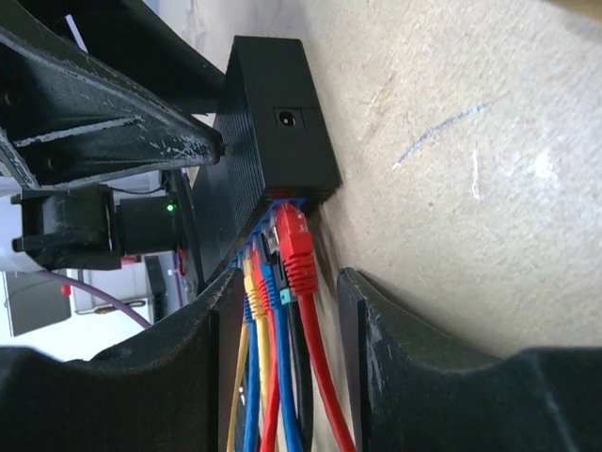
<question>which is deeper the spot at column 266, row 146 or the spot at column 334, row 330</question>
<answer>The spot at column 334, row 330</answer>
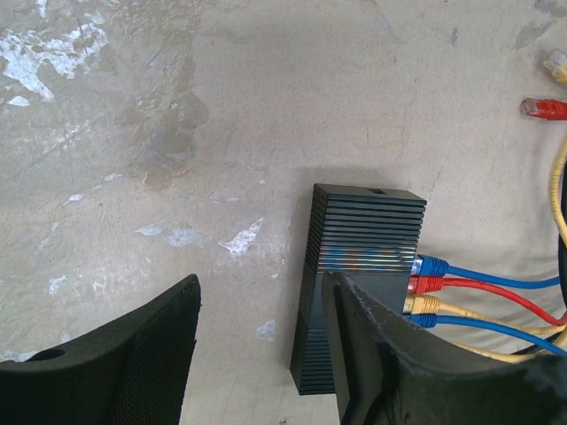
<question>which is deeper the spot at column 166, row 306 or the spot at column 359, row 218</question>
<answer>The spot at column 359, row 218</answer>
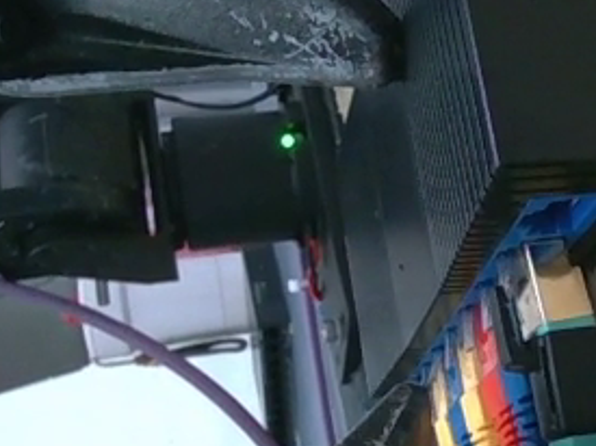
<question>which is deeper the spot at column 165, row 200 or the spot at column 402, row 217</question>
<answer>The spot at column 165, row 200</answer>
